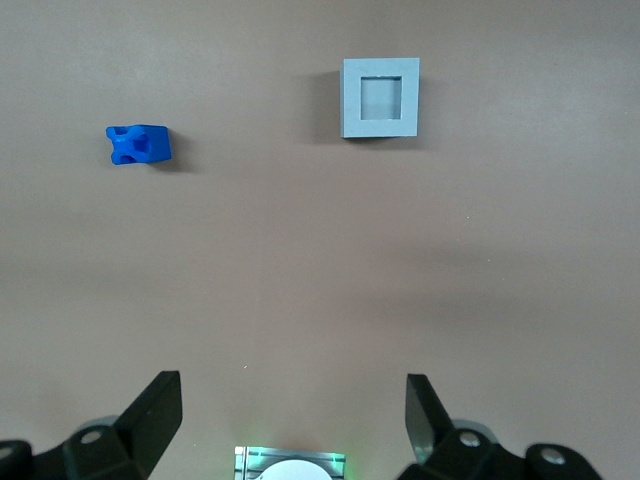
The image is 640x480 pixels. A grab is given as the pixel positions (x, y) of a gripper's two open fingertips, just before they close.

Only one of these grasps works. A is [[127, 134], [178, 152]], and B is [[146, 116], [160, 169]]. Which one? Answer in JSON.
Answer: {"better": "B", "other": "finger_hits_object"}

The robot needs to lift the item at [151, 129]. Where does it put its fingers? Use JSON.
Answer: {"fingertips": [[133, 117], [143, 170]]}

